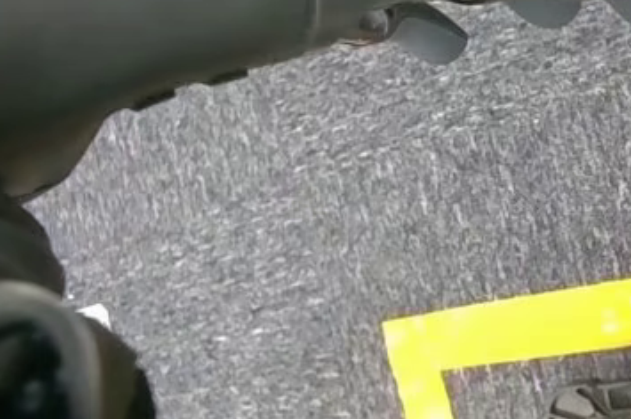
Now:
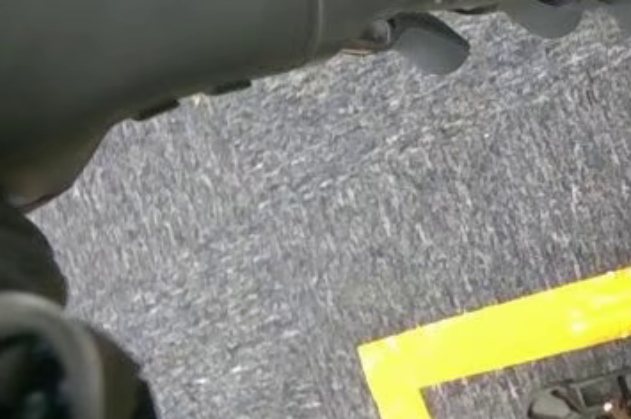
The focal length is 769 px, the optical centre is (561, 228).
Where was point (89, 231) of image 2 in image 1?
[122, 177]
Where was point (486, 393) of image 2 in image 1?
[509, 383]
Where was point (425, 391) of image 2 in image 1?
[447, 374]
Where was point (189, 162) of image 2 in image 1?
[228, 118]
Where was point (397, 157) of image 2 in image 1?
[441, 134]
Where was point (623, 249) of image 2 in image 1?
out of view
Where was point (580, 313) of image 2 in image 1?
[614, 313]
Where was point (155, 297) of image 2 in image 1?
[182, 250]
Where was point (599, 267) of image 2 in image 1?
out of view
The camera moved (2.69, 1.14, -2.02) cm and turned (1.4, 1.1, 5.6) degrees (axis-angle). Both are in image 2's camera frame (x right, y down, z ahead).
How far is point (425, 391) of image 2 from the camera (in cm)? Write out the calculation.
Same point in image 1: (447, 374)
Lens distortion: small
With the camera's turn undone = (447, 374) rotated by (-1.4, -1.1, -5.6) degrees = (447, 405)
Disparity in x = 447 - 425 = 22 px
Pixels from centre = 447 - 561 = -114 px
Depth = (focal length * move right - pixels from centre * move ahead) / disparity = (769 * 2.69 - (-114) * (-2.02)) / 22 = (2068.61 - 230.28) / 22 = 1838.33 / 22 = 83.6 cm
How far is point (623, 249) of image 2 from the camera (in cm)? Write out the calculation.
Same point in image 1: out of view, so can't triangulate
Depth ~ 72.2 cm
